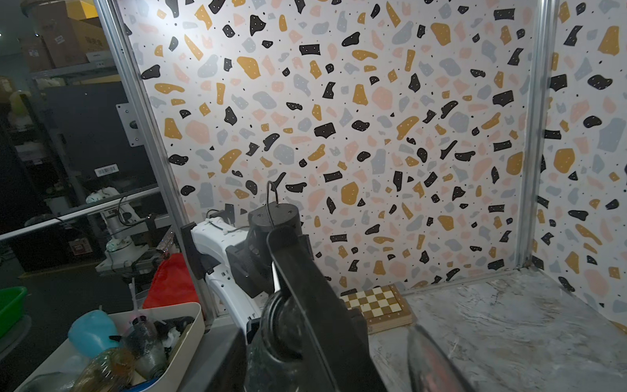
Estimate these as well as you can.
The spot at (584, 64) has a depth from the camera of 564mm.
Of the spot at (243, 20) and the spot at (199, 183), the shallower in depth is the spot at (243, 20).
The distance between the lens and the spot at (415, 115) is 717mm.
Taking depth into account, the spot at (182, 381) and the spot at (415, 115) are 866mm apart.
